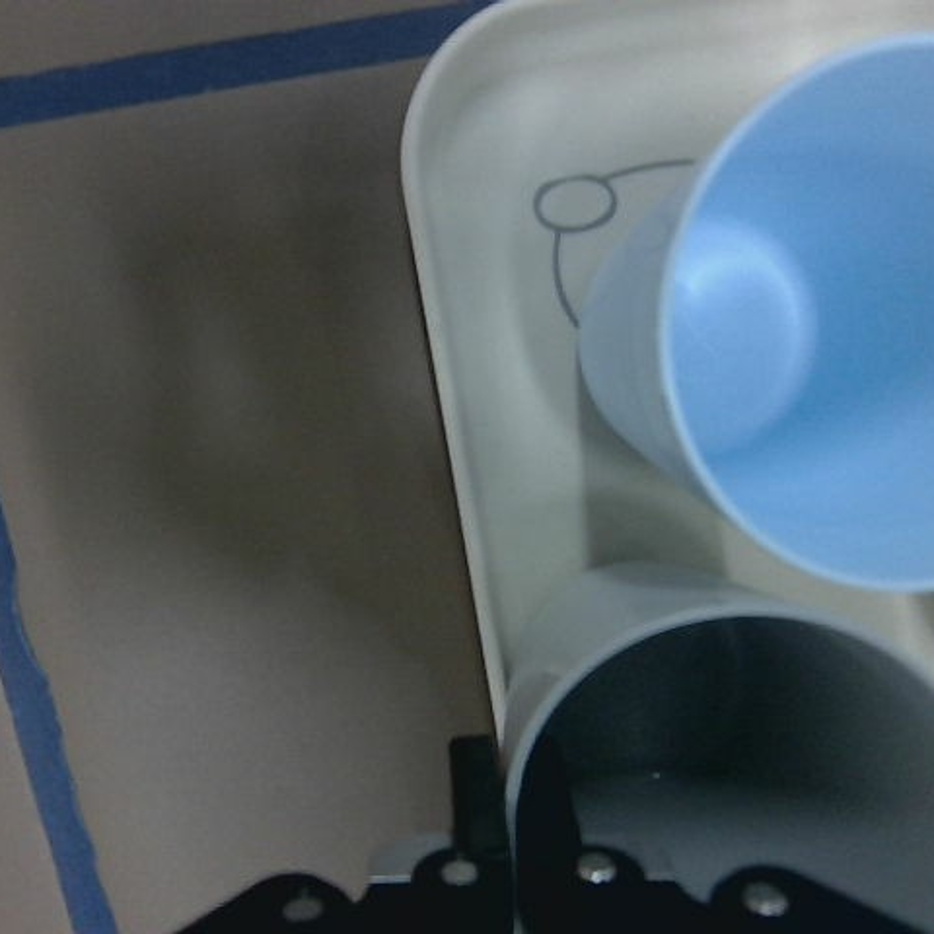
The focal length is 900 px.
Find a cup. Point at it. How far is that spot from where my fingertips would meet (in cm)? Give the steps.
Where the fingertips would meet: pixel (500, 793), depth ≈ 16.0 cm
Cup: pixel (812, 339), depth ≈ 19.8 cm
Ahead = object depth - fingertip depth = 19.8 - 16.0 = 3.8 cm
Right of the fingertips ≈ 7.1 cm
Down from the fingertips ≈ -8.6 cm
Total distance = sqrt(ahead^2 + right^2 + down^2) = sqrt(3.8^2 + 7.1^2 + (-8.6)^2) = 11.8 cm
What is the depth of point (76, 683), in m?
0.203
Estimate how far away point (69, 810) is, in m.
0.207
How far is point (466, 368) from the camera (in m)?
0.200
